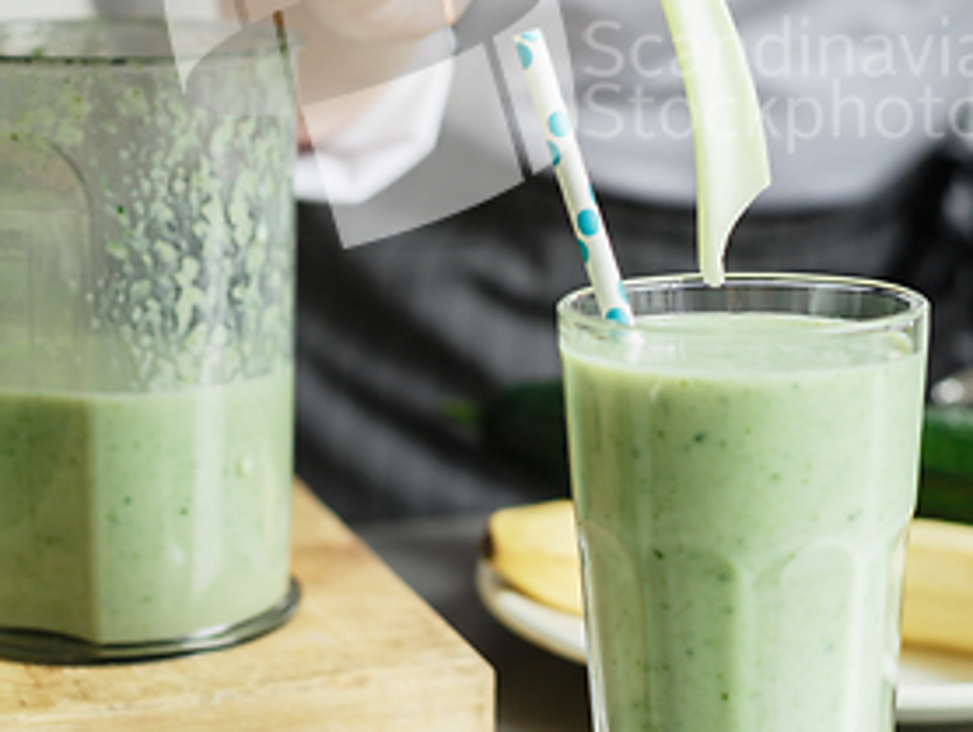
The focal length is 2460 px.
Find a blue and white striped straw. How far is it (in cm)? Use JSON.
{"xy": [572, 176], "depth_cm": 60.1}
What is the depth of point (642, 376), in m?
0.578
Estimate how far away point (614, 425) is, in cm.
58.5
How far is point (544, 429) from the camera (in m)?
0.876
